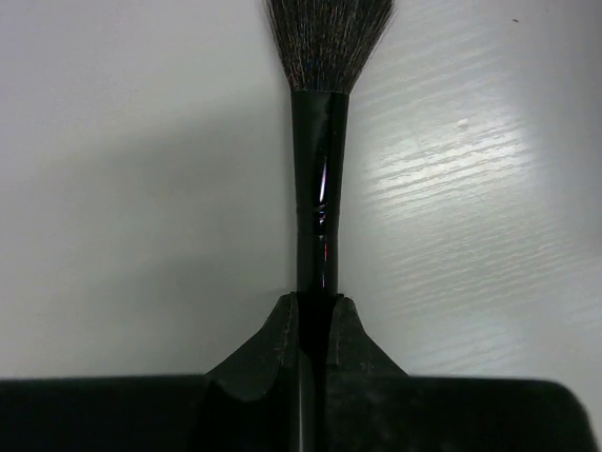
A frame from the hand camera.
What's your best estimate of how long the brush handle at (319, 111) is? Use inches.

2.5

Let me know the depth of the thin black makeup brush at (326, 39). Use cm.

12.6

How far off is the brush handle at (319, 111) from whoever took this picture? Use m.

0.127

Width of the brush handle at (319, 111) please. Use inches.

0.6

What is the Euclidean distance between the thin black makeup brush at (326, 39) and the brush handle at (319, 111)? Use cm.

2.2

